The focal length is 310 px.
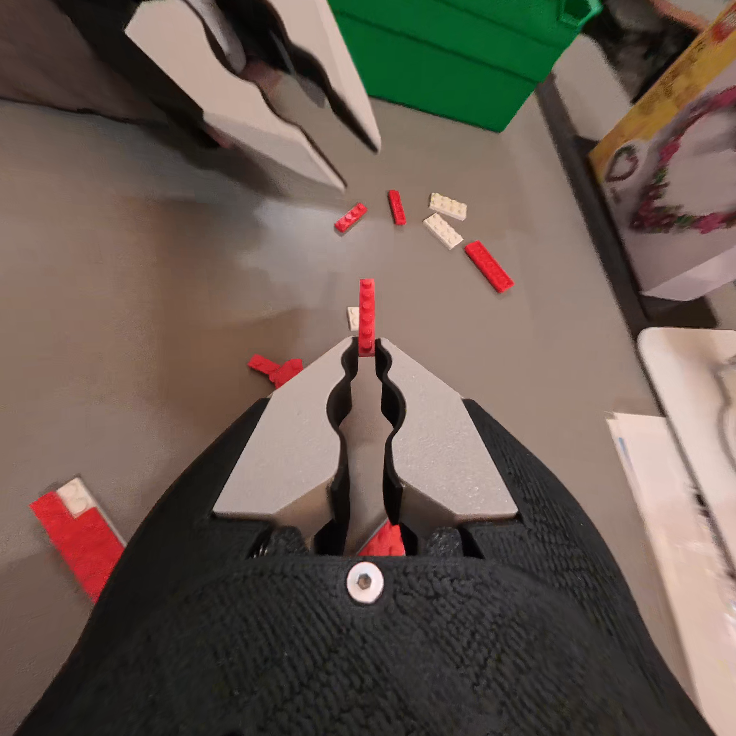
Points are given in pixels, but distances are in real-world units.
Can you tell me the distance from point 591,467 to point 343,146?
31.3 cm

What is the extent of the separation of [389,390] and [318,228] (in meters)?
0.17

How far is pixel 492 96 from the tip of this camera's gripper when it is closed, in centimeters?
30.7

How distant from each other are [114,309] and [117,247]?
4.1 centimetres

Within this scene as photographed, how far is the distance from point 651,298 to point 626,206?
0.10m

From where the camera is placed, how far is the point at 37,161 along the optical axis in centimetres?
18.7

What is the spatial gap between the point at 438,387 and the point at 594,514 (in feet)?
0.59

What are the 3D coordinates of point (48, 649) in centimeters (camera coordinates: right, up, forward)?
(-12.3, -10.9, 11.9)

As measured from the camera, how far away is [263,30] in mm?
137

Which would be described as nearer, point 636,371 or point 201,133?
point 201,133

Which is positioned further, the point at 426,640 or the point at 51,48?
the point at 51,48

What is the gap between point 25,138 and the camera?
19.0cm

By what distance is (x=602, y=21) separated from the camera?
158.8 cm

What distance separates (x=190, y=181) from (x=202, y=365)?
135 millimetres

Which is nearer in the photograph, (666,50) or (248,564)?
(248,564)

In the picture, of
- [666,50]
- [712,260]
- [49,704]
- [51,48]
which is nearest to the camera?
[49,704]

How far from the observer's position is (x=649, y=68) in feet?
9.30

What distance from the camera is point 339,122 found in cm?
27.1

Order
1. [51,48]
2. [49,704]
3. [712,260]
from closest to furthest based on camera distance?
[49,704]
[51,48]
[712,260]

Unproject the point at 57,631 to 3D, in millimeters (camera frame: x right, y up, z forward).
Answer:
(-122, -104, 121)

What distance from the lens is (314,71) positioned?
0.13 metres

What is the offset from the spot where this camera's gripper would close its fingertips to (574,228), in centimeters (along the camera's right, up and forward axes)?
(20.3, 12.4, 15.1)

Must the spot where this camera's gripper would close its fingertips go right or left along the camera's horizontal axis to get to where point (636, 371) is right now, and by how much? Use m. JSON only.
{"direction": "right", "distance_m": 0.222}

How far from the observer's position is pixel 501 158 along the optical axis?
0.32 metres

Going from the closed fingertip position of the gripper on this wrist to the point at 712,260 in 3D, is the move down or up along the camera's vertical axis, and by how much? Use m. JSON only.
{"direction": "up", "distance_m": 0.073}

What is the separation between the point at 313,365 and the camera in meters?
0.11

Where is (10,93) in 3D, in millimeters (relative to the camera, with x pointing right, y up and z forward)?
(-222, 171, 192)
